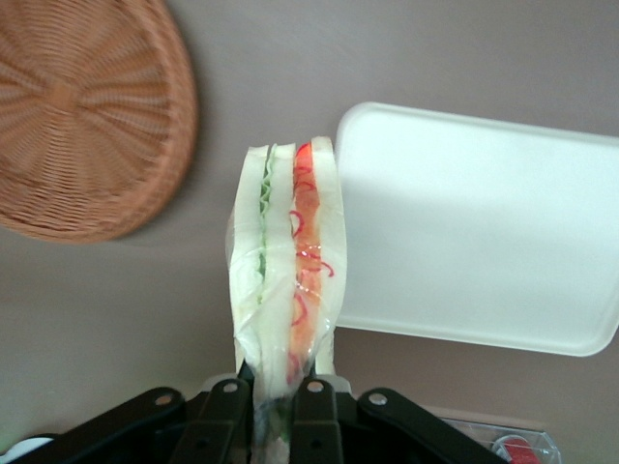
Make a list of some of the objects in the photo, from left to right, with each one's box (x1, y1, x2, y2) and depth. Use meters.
1. brown wicker basket: [0, 0, 197, 243]; 0.387 m
2. white plastic tray: [337, 103, 619, 356]; 0.435 m
3. clear plastic container: [444, 419, 563, 464]; 0.532 m

